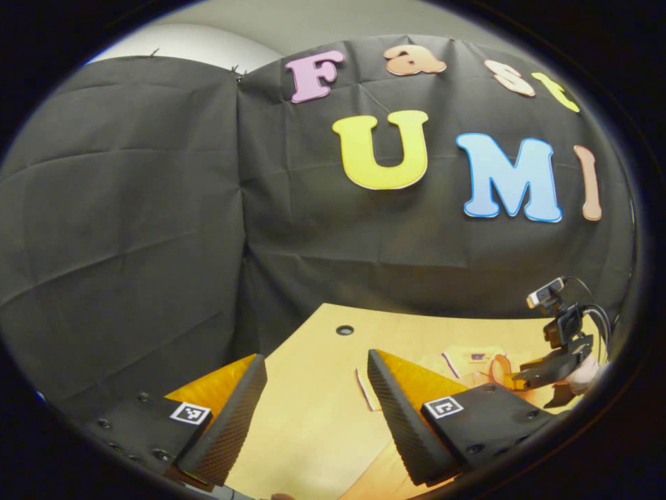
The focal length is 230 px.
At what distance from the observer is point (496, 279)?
61.9 cm

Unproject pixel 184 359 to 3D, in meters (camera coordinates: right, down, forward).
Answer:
(-0.610, 0.523, 0.670)

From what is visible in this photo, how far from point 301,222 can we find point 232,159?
0.580 m

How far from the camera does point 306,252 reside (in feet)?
3.057

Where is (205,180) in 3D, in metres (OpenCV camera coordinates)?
(-0.573, -0.366, 0.850)

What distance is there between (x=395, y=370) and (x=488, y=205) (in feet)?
2.441

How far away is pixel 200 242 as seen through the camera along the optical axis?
2.700 ft

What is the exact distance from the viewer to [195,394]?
73 mm

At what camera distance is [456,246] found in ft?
2.227

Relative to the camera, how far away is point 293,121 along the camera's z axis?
2.904 ft

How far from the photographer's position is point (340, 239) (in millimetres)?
862

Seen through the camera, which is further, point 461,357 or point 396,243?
point 396,243

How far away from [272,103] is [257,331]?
1.453 meters

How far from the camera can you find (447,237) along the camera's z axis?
69.0 cm

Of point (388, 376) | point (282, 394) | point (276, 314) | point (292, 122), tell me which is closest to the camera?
point (388, 376)

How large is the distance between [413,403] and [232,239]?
1.077 metres

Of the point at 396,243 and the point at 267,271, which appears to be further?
the point at 267,271

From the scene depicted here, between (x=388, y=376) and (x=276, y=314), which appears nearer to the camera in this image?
(x=388, y=376)

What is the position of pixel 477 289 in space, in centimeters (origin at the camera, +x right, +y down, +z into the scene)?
(51.7, 15.1, 65.7)

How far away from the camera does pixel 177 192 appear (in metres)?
0.710

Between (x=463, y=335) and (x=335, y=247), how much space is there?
1.972 ft

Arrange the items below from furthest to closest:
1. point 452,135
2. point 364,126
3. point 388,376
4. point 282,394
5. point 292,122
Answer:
point 292,122 > point 364,126 > point 452,135 > point 282,394 > point 388,376

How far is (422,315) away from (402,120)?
84.4 centimetres
